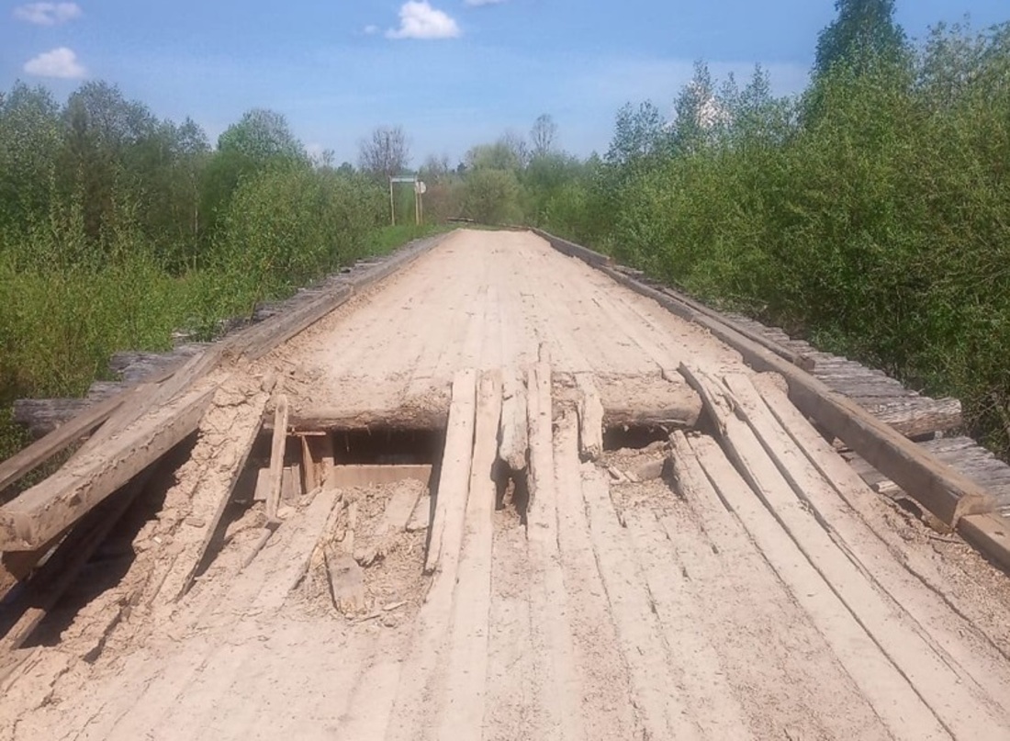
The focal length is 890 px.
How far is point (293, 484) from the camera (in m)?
6.15
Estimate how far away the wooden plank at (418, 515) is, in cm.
543.9
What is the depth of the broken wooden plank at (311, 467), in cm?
622.1
